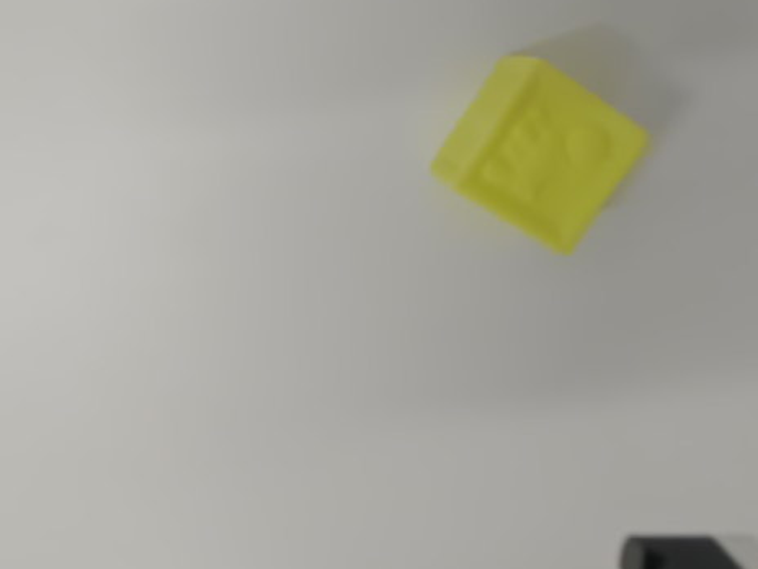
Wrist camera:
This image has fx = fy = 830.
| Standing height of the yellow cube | 0.055 metres. |
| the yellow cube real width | 0.063 metres. |
